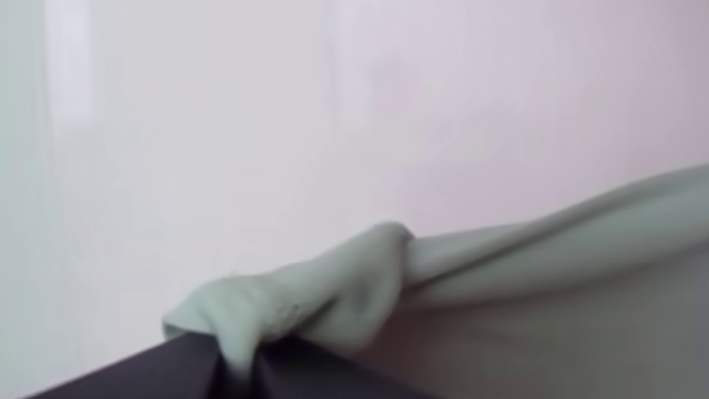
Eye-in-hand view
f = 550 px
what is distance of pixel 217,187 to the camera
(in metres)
0.40 m
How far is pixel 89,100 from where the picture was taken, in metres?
0.37 m
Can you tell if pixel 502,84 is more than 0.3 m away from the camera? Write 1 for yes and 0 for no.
1
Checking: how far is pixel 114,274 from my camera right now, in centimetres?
39 cm
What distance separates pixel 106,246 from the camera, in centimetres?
38 cm
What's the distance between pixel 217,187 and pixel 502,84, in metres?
0.26 m
